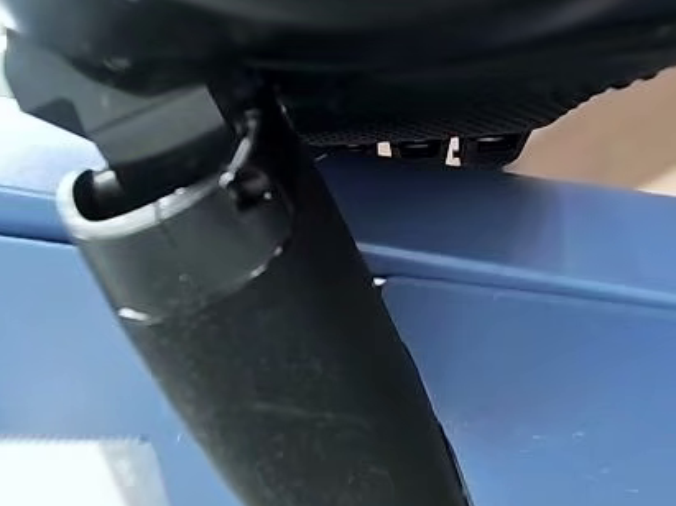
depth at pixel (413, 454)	7.1 cm
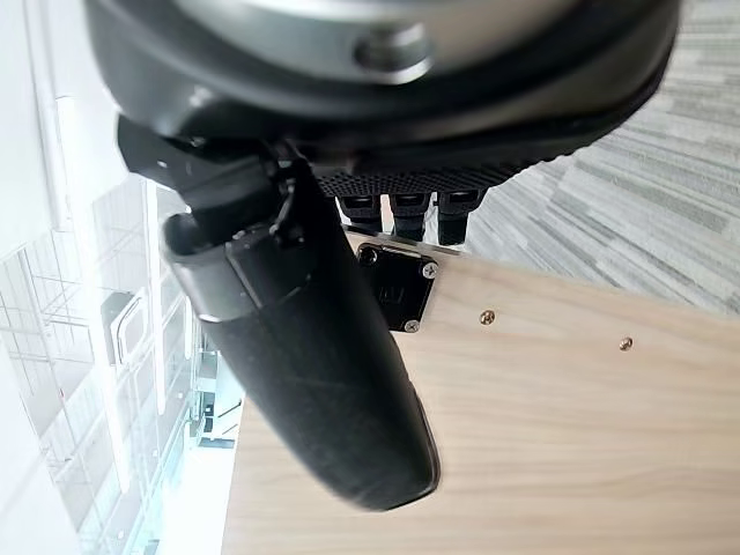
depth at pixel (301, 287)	5.9 cm
